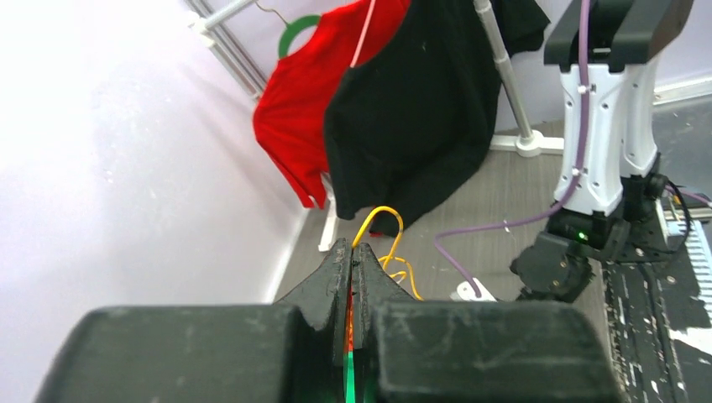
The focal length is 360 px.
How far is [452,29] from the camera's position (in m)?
0.622

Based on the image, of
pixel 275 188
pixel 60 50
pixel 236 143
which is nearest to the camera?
pixel 60 50

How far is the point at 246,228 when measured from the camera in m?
0.903

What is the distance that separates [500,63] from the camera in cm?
63.6

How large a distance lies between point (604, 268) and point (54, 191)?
2.982 ft

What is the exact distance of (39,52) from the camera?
1.933ft

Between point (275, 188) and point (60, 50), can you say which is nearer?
point (60, 50)

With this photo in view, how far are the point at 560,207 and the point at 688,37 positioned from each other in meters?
0.513

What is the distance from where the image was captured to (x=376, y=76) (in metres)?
0.631

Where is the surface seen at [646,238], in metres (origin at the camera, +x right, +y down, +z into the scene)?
(0.463, 0.056, 0.570)

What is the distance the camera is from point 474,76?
687 mm

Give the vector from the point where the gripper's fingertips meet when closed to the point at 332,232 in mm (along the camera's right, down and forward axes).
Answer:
(-56, 55, 784)

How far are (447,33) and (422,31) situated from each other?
0.044 m

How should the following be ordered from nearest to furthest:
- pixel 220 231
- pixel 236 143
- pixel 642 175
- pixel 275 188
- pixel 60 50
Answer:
pixel 642 175
pixel 60 50
pixel 220 231
pixel 236 143
pixel 275 188

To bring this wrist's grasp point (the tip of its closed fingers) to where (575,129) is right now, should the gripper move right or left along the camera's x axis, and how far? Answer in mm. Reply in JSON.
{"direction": "right", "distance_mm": 243}

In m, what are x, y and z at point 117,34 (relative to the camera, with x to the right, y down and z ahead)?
(-0.461, -0.329, 0.695)

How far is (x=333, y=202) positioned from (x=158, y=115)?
1.530 feet

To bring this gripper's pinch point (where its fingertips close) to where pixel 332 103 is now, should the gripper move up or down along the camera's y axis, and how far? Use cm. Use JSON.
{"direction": "up", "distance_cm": 19.4}

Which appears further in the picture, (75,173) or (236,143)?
(236,143)

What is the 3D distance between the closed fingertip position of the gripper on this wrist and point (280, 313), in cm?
11.3

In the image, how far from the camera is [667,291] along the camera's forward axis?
524 mm

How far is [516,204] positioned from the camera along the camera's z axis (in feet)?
2.427

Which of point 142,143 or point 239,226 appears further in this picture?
point 239,226

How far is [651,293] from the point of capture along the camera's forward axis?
1.751 feet

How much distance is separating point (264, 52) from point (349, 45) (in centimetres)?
32.0

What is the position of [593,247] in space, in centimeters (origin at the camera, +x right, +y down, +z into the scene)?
(28.9, 5.3, 43.8)

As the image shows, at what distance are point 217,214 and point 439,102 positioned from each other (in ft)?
1.801
